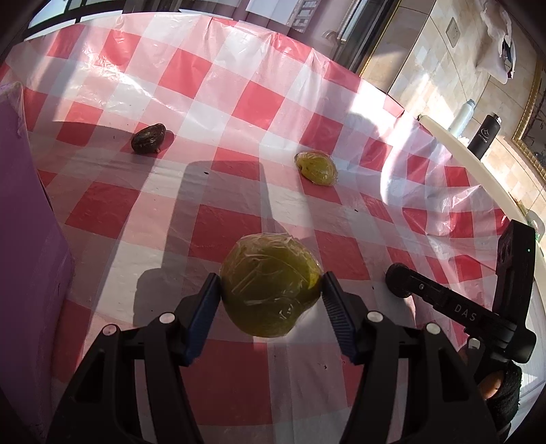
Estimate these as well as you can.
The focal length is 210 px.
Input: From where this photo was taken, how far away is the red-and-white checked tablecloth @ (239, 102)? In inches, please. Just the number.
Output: 9.6
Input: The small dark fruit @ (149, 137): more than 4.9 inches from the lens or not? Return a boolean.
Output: true
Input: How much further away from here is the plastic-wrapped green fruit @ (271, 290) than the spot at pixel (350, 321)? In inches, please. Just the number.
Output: 0.9
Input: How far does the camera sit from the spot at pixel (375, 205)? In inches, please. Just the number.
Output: 12.6
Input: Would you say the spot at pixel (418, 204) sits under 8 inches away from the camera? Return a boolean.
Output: false
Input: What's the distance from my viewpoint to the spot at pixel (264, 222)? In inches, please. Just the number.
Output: 7.6
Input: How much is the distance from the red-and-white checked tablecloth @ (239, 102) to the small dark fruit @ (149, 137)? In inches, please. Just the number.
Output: 5.0
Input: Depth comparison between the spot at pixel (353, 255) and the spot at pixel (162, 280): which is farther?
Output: spot at pixel (353, 255)
